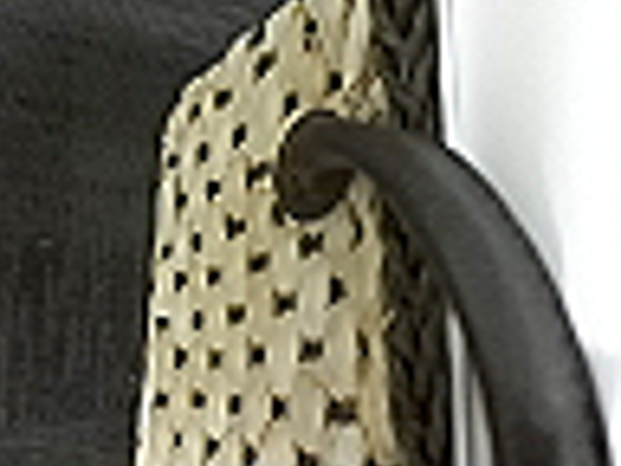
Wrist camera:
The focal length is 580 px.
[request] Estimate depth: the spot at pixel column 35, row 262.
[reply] Approx. 21.2 inches.
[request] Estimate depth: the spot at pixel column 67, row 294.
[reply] Approx. 21.7 inches.
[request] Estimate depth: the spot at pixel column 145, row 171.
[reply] Approx. 23.5 inches.
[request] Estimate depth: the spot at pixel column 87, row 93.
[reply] Approx. 22.4 inches.
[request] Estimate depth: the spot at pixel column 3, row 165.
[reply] Approx. 20.9 inches.
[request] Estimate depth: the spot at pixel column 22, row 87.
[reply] Approx. 21.3 inches.
